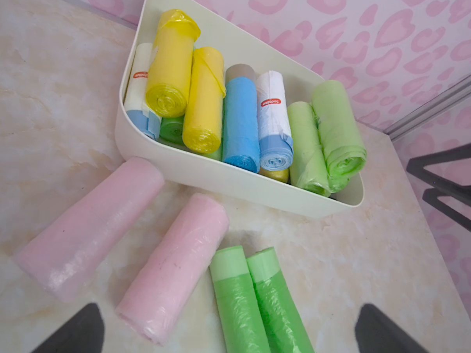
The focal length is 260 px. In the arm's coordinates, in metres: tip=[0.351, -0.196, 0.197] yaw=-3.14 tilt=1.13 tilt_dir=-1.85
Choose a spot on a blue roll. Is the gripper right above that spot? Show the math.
Blue roll: at (241, 151)
Where the gripper would land: (120, 340)
Gap right in the image: about 0.075 m
Gap up in the image: about 0.167 m
Image right, in the arm's axes = (cos(yaw), sin(yaw)) = (cos(-3.14), sin(-3.14)) = (-1.000, -0.002)
Image up, in the arm's axes = (-sin(yaw), cos(yaw)) = (0.002, -1.000)
Move = gap right * image right + gap up * image up = 0.075 * (-1.000, -0.002) + 0.167 * (0.002, -1.000) = (-0.075, -0.167) m
New position = tip + move = (0.351, -0.196) + (-0.075, -0.167) = (0.276, -0.363) m
Distance to move = sqrt((-0.075)^2 + (-0.167)^2) = 0.183 m
Lined up (within 0.02 m)? 0.183 >= 0.02, so no
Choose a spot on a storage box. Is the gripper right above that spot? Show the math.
Storage box: at (189, 168)
Where the gripper would land: (120, 340)
Gap right in the image: about 0.027 m
Gap up in the image: about 0.145 m
Image right, in the arm's axes = (cos(yaw), sin(yaw)) = (cos(-3.14), sin(-3.14)) = (-1.000, -0.002)
Image up, in the arm's axes = (-sin(yaw), cos(yaw)) = (0.002, -1.000)
Move = gap right * image right + gap up * image up = 0.027 * (-1.000, -0.002) + 0.145 * (0.002, -1.000) = (-0.027, -0.145) m
New position = tip + move = (0.351, -0.196) + (-0.027, -0.145) = (0.324, -0.341) m
Distance to move = sqrt((-0.027)^2 + (-0.145)^2) = 0.147 m
Lined up (within 0.02 m)? 0.147 >= 0.02, so no
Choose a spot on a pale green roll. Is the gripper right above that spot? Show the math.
Pale green roll: at (345, 154)
Where the gripper would land: (120, 340)
Gap right in the image: about 0.203 m
Gap up in the image: about 0.185 m
Image right, in the arm's axes = (cos(yaw), sin(yaw)) = (cos(-3.14), sin(-3.14)) = (-1.000, -0.002)
Image up, in the arm's axes = (-sin(yaw), cos(yaw)) = (0.002, -1.000)
Move = gap right * image right + gap up * image up = 0.203 * (-1.000, -0.002) + 0.185 * (0.002, -1.000) = (-0.203, -0.185) m
New position = tip + move = (0.351, -0.196) + (-0.203, -0.185) = (0.148, -0.381) m
Distance to move = sqrt((-0.203)^2 + (-0.185)^2) = 0.275 m
Lined up (within 0.02 m)? 0.275 >= 0.02, so no
